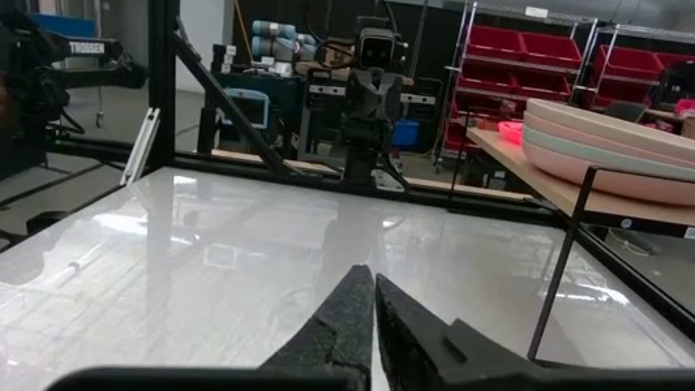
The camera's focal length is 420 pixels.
### Looking at this photo, what's the depth of the point at <389, 34> in meters? A rough figure will do.
0.6m.

### In three-dimensional space, how far apart are the point at <287, 90> and the point at <54, 252> in meters? A rough figure will do.
2.4m.

### I'd like the distance from the camera to the point at <51, 193>. Measure in meters. A rough figure will do.
2.4m.

### How far back from the lens is the point at <80, 263> in meters? A rough figure will do.
0.4m.

